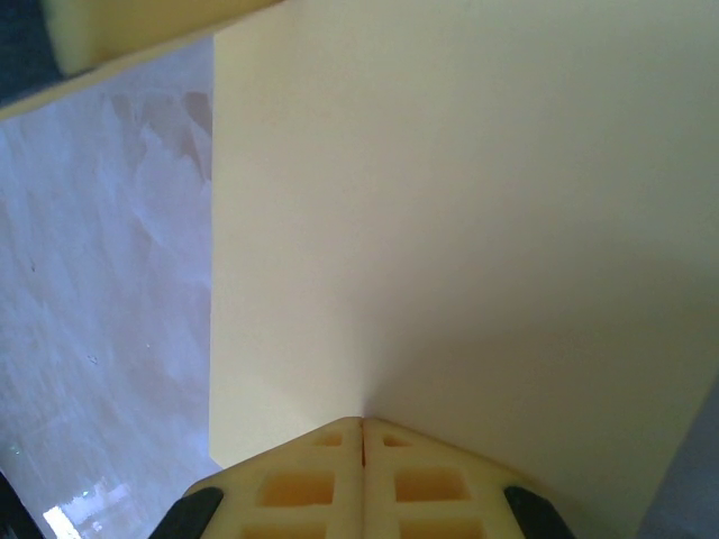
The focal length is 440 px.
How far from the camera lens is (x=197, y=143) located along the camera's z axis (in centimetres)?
10.8

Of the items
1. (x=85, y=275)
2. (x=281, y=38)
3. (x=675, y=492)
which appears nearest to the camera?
(x=675, y=492)

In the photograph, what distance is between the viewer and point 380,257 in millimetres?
83

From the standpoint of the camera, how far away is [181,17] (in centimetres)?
5.7

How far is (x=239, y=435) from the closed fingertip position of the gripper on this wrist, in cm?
4.6

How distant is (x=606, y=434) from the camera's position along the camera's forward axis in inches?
2.56

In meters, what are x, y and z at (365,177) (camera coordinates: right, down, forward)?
(0.001, -0.018, 0.081)

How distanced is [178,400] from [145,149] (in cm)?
7.7

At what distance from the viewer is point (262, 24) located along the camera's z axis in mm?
88

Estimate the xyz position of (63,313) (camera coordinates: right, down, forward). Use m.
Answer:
(-0.125, 0.017, 0.184)

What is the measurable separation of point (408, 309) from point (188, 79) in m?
0.077

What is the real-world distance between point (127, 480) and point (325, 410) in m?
0.129

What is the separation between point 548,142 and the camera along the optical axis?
2.43 inches

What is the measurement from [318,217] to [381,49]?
0.033 metres

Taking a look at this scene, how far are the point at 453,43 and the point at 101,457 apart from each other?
21.3cm

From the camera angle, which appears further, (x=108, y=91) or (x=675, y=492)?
(x=108, y=91)

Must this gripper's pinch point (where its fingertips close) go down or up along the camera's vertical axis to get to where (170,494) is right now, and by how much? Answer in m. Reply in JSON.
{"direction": "down", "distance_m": 0.044}

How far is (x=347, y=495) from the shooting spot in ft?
0.204

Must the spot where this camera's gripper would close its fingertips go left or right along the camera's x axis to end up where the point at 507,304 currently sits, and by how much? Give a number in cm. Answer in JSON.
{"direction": "right", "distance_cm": 2.3}

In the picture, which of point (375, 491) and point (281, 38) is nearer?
point (375, 491)

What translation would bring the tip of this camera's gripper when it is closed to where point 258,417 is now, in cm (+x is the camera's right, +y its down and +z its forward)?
(-2.7, 0.2, 2.2)

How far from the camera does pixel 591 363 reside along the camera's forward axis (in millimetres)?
64

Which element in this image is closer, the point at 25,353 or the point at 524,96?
the point at 524,96

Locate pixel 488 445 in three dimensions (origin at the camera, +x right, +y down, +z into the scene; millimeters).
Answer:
(23, 30, 77)

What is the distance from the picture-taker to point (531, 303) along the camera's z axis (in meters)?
0.068

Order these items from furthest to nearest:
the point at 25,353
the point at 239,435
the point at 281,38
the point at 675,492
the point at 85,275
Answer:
the point at 25,353 → the point at 85,275 → the point at 239,435 → the point at 281,38 → the point at 675,492

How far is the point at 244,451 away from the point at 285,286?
55mm
